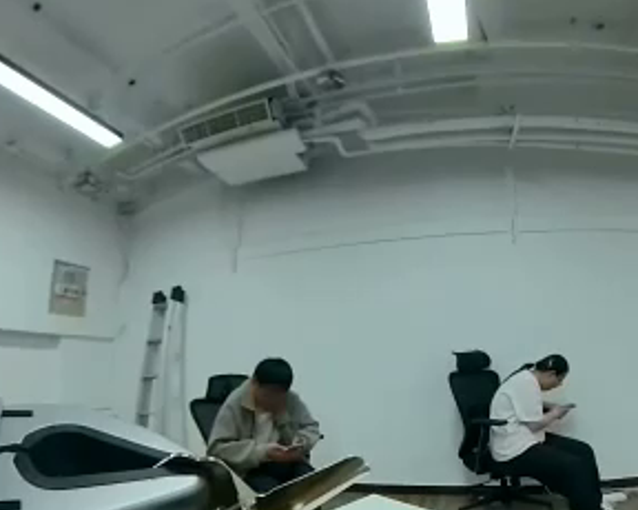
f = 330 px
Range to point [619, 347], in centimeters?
I'd estimate 173.6 cm.
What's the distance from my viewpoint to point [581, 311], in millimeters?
Estimated at 1950 mm.
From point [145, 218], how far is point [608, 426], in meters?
I get 5.083 m.
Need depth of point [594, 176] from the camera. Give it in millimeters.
I'd say 2239 mm.
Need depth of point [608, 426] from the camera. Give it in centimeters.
Maybe 158.3 cm.
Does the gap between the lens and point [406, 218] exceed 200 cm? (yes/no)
Yes
